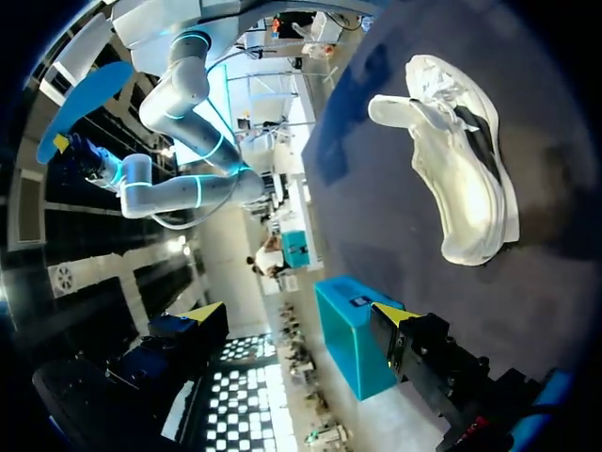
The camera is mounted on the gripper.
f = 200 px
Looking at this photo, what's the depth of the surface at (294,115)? 3001 mm
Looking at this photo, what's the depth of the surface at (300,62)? 2500 mm
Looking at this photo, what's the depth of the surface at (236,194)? 639 mm
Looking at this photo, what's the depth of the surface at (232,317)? 7504 mm
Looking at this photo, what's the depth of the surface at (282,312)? 7412 mm
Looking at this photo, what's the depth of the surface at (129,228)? 4102 mm
